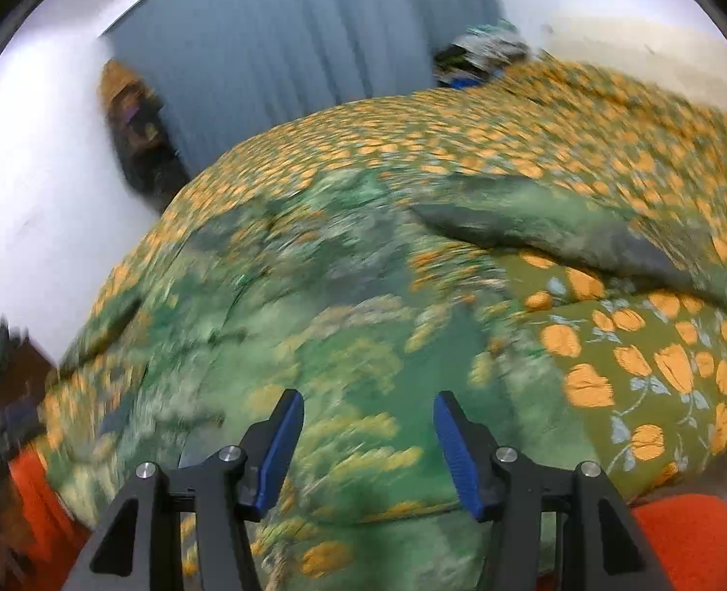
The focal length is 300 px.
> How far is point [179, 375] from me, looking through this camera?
241 mm
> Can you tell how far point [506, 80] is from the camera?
1156 mm
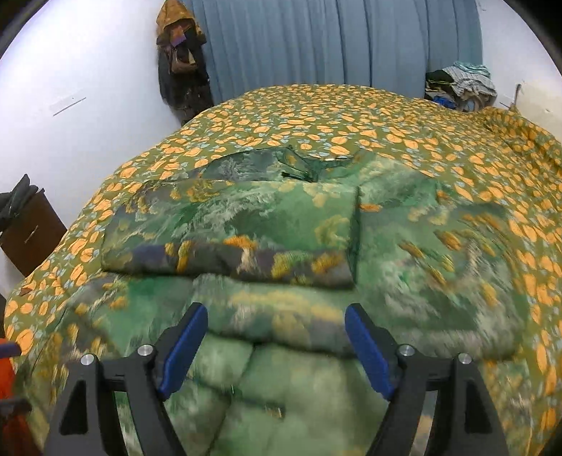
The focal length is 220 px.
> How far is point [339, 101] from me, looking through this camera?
896 mm
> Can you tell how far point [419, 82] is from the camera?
1467 mm
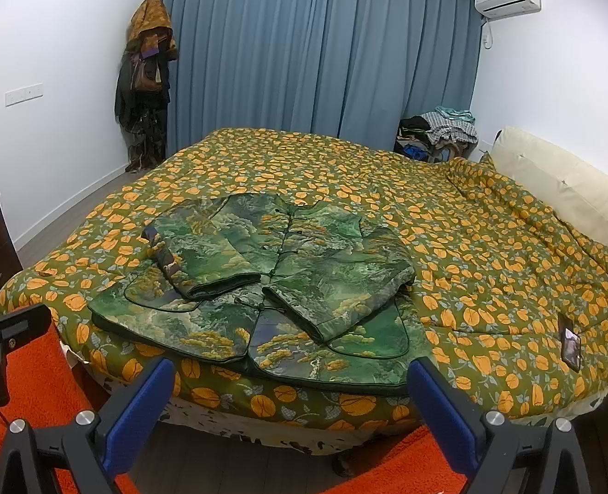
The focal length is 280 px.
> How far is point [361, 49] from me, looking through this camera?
2151 mm
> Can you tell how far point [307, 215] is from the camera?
785 mm
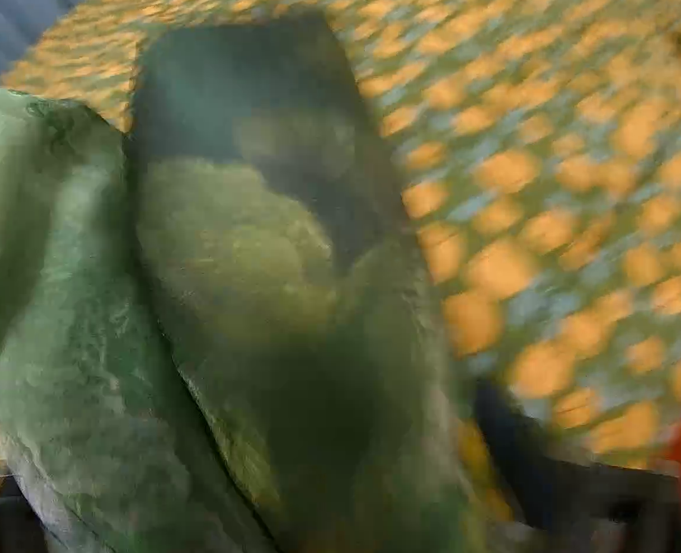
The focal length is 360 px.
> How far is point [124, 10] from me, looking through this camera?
604 mm
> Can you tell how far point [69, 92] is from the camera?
478 mm
